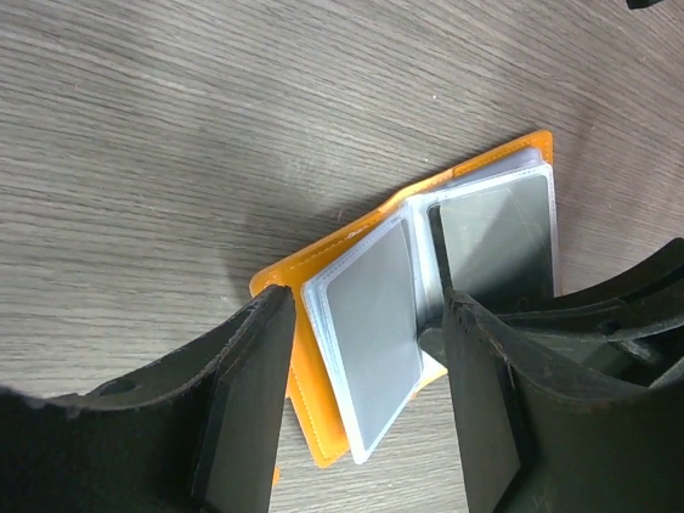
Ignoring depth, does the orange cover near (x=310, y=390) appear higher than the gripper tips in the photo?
No.
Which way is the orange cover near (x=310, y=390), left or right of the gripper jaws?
Left, as far as I can tell.
